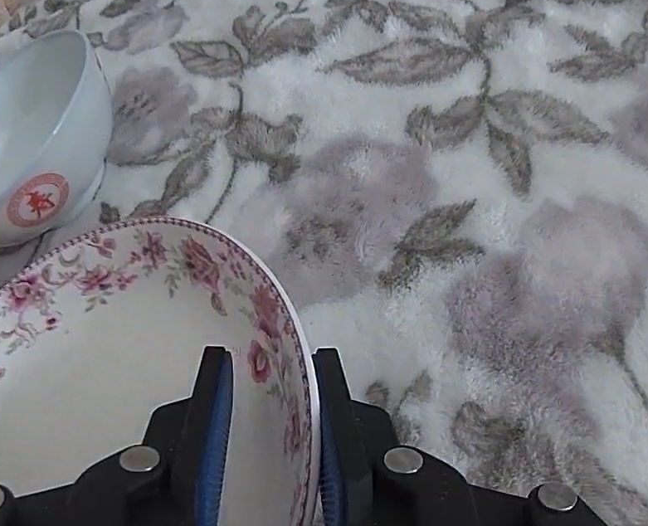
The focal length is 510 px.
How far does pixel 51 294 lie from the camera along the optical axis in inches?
6.87

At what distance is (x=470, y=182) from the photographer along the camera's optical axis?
15.9cm

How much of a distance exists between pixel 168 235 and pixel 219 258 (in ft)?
0.073

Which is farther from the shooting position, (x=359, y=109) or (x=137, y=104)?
(x=137, y=104)

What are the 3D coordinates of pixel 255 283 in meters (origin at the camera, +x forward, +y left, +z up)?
(0.138, 0.018, -0.006)

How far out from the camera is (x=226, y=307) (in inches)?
5.98

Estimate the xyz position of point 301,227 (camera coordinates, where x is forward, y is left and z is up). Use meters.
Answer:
(0.173, 0.008, 0.012)

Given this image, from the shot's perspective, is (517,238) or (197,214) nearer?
(517,238)

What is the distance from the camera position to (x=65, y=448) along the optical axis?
156mm

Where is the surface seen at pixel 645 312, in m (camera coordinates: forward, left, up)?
(0.123, -0.092, -0.015)

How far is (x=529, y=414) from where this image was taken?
0.407 feet

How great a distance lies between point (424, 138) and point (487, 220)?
0.128ft

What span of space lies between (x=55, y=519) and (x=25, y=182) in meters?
0.132

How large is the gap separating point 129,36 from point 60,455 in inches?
9.46

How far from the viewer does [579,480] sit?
11.2cm

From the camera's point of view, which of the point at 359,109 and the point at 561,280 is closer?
the point at 561,280

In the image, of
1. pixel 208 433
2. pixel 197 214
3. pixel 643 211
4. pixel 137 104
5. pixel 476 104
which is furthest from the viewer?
pixel 137 104

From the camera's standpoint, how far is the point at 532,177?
0.499 feet

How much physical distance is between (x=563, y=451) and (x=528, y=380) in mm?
22

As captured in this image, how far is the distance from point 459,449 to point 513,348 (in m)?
0.031

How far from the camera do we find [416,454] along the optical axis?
0.083m

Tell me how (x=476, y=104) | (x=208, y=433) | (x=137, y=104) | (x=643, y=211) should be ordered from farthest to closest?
(x=137, y=104) > (x=476, y=104) > (x=643, y=211) > (x=208, y=433)

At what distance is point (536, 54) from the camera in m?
0.171
